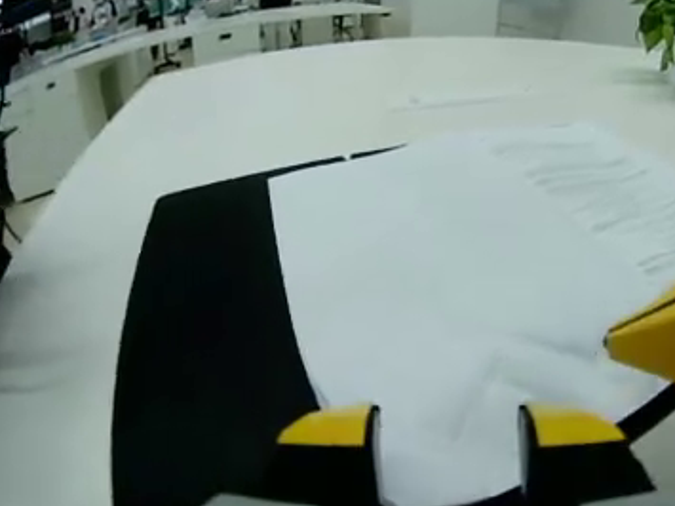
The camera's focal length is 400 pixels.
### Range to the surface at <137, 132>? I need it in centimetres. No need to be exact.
About 52 cm.

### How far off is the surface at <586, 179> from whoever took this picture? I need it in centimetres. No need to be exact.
The depth is 28 cm.

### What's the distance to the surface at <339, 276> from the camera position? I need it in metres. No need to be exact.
About 0.23 m.

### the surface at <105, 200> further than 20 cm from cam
Yes

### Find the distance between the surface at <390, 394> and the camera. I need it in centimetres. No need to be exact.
The surface at <390, 394> sits about 17 cm away.

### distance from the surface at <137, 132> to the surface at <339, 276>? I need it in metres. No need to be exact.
I get 0.46 m.

